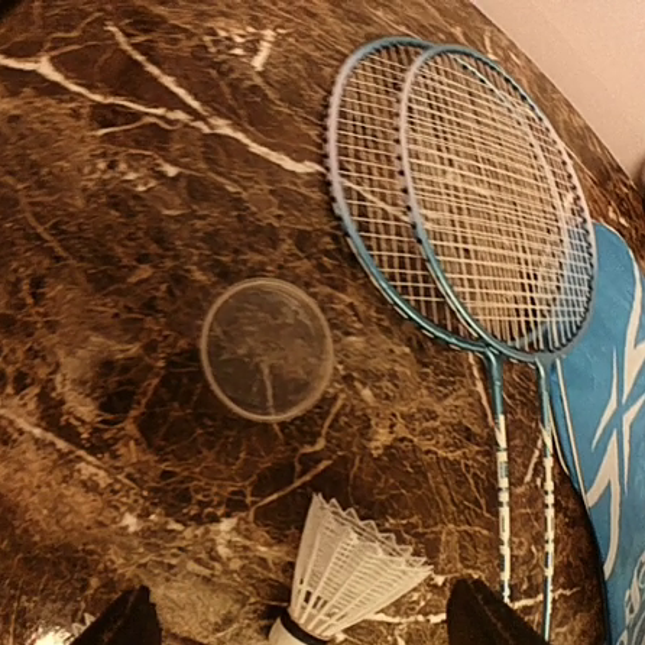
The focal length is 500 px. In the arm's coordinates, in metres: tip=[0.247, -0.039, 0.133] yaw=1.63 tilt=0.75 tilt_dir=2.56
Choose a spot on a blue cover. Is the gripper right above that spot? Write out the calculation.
Blue cover: at (616, 404)
Spot straight below the gripper: (163, 519)
Gap right in the picture ≈ 0.359 m
Gap up in the picture ≈ 0.045 m
Picture right, in the arm's axes = (cos(yaw), sin(yaw)) = (cos(1.63), sin(1.63)) = (-0.059, 0.998)
Picture up, in the arm's axes = (-sin(yaw), cos(yaw)) = (-0.998, -0.059)
Move = gap right · picture right + gap up · picture up = 0.359 · (-0.059, 0.998) + 0.045 · (-0.998, -0.059) = (-0.066, 0.356) m
New position = tip + move = (0.247, -0.039) + (-0.066, 0.356) = (0.181, 0.317) m
Distance to move = √((-0.066)² + 0.356²) = 0.362 m
Lined up (within 0.02 m)? 0.362 ≥ 0.02, so no
